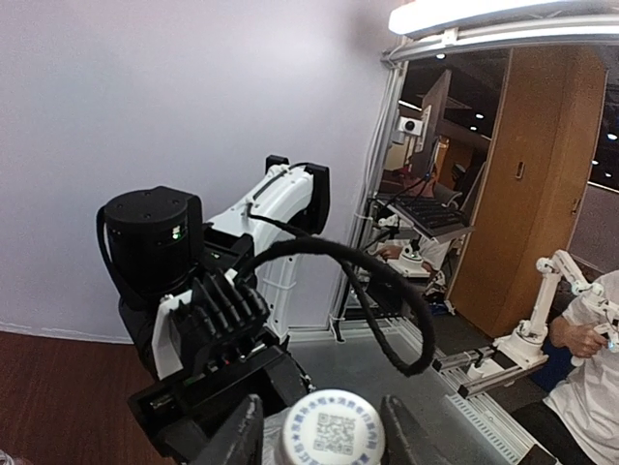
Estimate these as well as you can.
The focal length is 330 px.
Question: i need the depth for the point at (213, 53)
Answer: Around 55.2cm

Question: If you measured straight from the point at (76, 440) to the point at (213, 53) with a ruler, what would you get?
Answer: Around 74.5cm

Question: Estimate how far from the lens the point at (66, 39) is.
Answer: Around 42.7cm

